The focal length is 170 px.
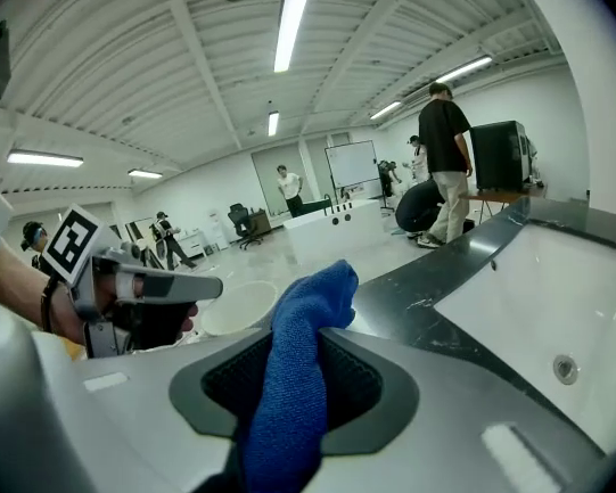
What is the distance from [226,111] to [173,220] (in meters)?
3.77

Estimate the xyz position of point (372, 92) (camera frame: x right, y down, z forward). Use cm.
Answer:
(161.0, -369.7, 319.0)

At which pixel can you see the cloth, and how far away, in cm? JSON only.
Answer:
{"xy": [292, 378], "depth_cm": 8.5}

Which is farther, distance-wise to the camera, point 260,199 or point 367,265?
point 260,199

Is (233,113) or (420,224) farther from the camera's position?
(233,113)

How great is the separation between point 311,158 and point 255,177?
70.63 inches

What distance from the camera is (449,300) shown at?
0.18 m

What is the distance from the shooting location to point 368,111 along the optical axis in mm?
3965

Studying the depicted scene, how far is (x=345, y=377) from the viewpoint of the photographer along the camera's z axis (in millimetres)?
77

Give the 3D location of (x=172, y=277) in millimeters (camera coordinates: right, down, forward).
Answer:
(-127, 29, 134)

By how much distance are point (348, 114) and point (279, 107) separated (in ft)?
7.31

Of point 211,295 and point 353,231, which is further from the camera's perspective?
point 353,231

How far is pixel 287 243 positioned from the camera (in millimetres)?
3792

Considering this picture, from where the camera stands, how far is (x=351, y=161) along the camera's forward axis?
3573 mm

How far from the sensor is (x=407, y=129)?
13.170ft

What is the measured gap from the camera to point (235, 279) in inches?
106.77

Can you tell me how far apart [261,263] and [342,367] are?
3108mm

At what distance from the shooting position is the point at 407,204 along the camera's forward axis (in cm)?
191.6
